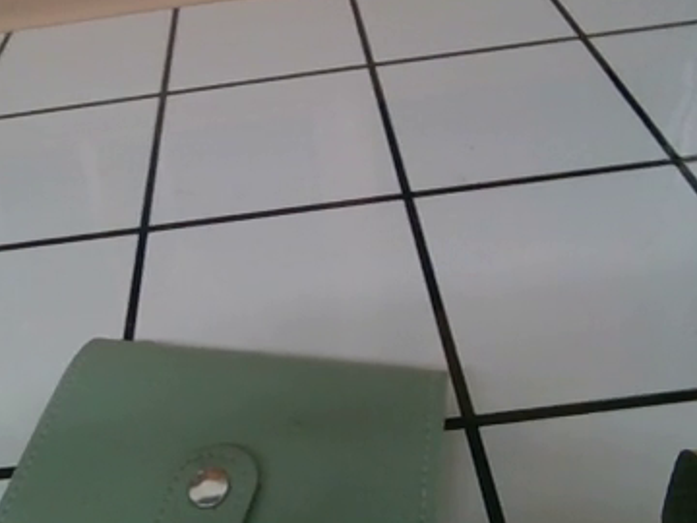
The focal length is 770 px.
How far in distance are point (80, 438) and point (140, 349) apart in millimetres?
34

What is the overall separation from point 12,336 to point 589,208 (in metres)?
0.203

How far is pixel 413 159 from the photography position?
30.3 centimetres

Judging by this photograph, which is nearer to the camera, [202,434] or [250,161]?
[202,434]

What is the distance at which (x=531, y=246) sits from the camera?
26.3 centimetres

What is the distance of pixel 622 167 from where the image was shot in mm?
290

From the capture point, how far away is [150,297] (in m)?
0.257

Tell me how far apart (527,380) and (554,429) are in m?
0.017

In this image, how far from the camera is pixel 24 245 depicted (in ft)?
0.923

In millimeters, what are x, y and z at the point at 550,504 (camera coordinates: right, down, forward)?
(49, 59, 196)

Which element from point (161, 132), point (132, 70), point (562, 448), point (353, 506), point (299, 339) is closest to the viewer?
point (353, 506)

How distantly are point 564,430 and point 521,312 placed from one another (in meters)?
0.043

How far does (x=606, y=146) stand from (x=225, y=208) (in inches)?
5.84

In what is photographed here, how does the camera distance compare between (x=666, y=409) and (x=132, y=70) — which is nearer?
(x=666, y=409)

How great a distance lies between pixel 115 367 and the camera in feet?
0.724

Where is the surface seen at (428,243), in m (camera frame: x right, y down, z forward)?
(0.027, -0.007, 0.267)

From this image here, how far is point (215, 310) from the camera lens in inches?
9.86

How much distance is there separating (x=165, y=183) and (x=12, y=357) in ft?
0.313

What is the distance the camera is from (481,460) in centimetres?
20.6

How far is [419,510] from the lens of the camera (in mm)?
185

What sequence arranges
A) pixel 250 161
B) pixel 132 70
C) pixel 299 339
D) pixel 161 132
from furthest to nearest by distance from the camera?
pixel 132 70 → pixel 161 132 → pixel 250 161 → pixel 299 339

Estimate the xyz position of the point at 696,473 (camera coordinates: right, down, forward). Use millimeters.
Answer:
(39, 24, 92)

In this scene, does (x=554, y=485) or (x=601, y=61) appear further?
(x=601, y=61)
